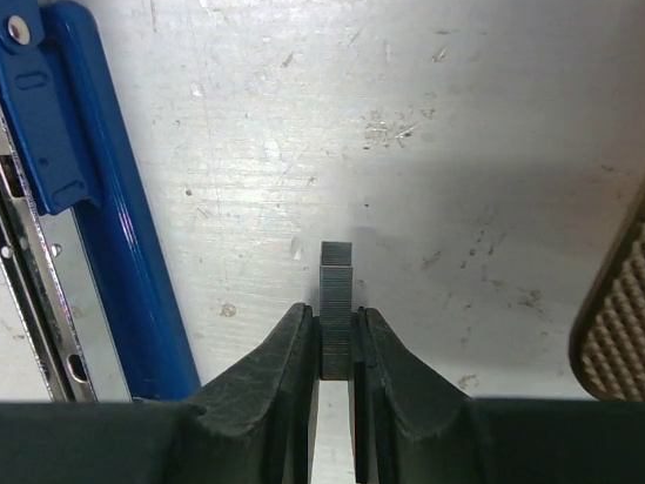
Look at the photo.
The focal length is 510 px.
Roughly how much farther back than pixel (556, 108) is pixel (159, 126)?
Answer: 2.2 centimetres
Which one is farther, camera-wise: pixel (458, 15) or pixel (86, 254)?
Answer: pixel (86, 254)
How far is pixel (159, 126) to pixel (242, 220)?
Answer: 3.4 centimetres
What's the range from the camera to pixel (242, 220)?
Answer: 14.7 centimetres
